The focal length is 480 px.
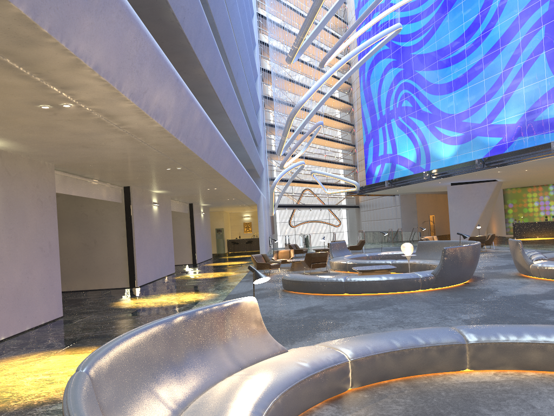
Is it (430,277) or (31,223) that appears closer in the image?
(31,223)

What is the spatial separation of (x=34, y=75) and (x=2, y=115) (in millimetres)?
1875

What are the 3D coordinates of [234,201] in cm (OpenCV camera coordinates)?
(-251, -134, 2839)

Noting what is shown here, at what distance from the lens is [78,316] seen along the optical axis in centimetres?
1073

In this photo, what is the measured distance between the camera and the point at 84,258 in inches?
640

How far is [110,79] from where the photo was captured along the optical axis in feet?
18.1

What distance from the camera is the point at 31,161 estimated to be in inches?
389

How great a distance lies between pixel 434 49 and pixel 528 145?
415 inches

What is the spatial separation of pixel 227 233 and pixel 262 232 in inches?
376

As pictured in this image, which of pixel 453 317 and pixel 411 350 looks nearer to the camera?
pixel 411 350

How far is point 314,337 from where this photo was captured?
7.22m

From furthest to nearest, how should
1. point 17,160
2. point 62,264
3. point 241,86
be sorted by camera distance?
point 241,86, point 62,264, point 17,160

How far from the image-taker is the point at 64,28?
4300mm

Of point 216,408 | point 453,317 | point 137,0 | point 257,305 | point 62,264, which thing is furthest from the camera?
point 62,264

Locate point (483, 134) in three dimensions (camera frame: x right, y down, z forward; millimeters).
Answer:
(11832, -5128, 27416)

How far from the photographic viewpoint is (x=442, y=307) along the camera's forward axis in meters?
8.94

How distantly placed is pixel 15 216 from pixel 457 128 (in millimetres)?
26656

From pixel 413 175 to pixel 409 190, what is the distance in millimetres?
7423

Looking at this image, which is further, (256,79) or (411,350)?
(256,79)

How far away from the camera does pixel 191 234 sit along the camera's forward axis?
1063 inches

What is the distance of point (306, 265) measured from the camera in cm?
1714

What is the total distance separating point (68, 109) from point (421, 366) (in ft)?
18.0

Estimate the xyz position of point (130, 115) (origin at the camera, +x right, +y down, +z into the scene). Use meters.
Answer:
(-2.14, -1.59, 6.99)
